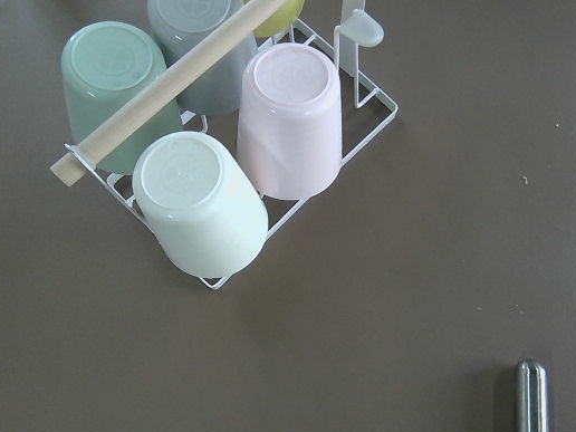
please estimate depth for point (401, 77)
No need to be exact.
approx. 482 mm
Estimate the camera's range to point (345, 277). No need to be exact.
approx. 433 mm
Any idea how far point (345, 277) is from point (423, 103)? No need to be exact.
approx. 178 mm
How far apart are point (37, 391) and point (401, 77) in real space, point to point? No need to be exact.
approx. 409 mm
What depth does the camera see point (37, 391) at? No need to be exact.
approx. 414 mm
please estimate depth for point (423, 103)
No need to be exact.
approx. 475 mm
